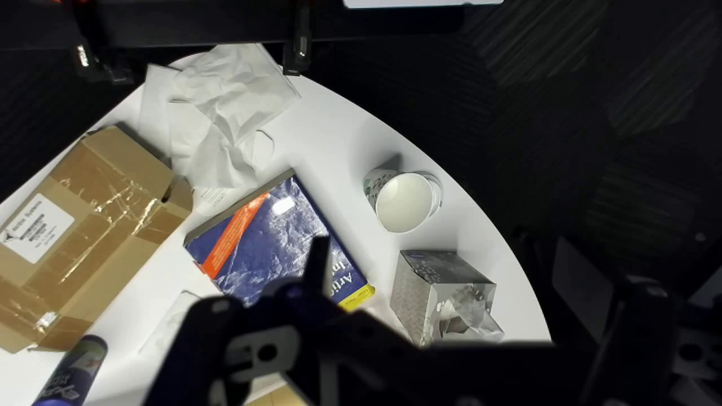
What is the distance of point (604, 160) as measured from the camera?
1747 millimetres

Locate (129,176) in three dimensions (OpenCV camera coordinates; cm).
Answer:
(-28.8, -3.4, 50.8)

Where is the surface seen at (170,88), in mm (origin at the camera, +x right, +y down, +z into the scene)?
(-254, -151, 541)

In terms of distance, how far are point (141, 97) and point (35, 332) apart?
0.33 metres

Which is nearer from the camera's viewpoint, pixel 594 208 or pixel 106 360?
pixel 106 360

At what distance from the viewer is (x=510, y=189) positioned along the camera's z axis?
1.67m

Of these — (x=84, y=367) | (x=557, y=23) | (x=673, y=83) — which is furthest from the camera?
(x=673, y=83)

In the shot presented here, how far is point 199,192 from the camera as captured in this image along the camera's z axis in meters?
0.58

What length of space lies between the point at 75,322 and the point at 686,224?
2.40 m

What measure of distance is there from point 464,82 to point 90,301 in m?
1.31

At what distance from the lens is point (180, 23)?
415 millimetres

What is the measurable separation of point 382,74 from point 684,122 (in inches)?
54.54

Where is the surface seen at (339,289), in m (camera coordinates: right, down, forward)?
(-0.039, 0.135, 0.655)

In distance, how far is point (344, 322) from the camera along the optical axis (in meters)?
0.09

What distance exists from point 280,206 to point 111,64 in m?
0.26

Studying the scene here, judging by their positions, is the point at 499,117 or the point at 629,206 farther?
the point at 629,206

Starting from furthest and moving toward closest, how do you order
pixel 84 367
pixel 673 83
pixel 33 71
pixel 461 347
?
1. pixel 673 83
2. pixel 33 71
3. pixel 84 367
4. pixel 461 347

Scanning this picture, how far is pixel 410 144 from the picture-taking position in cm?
66.7

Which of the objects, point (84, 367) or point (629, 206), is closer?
point (84, 367)

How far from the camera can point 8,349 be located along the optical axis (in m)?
0.53

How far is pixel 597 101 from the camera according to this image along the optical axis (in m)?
1.65

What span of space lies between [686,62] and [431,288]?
1.80m

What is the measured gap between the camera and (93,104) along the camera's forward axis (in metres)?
1.19
